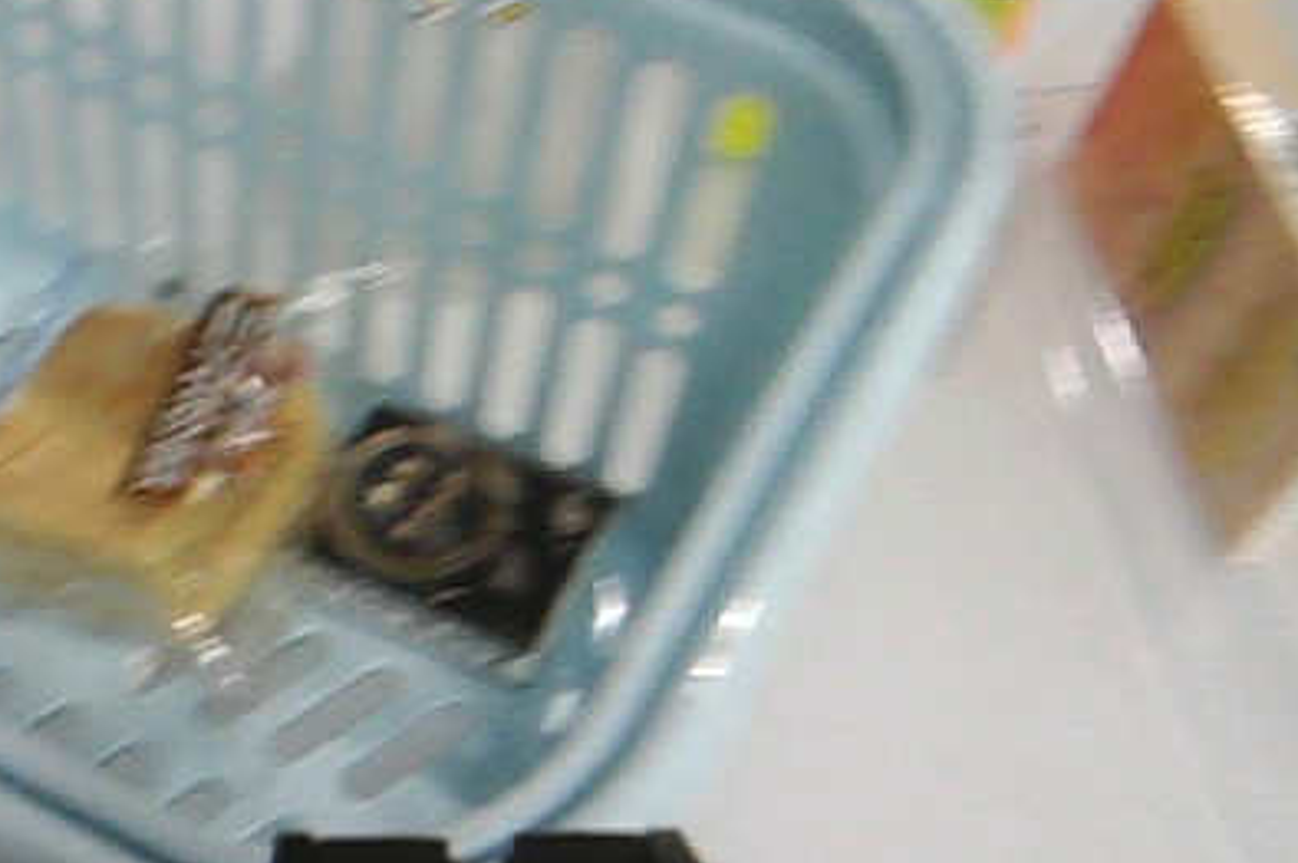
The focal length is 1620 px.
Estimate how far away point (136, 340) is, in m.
0.421
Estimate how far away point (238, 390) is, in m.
0.396
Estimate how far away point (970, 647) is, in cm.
45.0
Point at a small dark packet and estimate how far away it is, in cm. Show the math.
Position in the image: (443, 525)
Opposite edges: (400, 625), (495, 444)
Apparent size = √((495 − 400)² + (625 − 444)²) = 204 px
True size ≈ 5.7 cm
Distance from the camera = focal length × true size / apparent size = 1620 × 5.7 / 204 = 45.3 cm
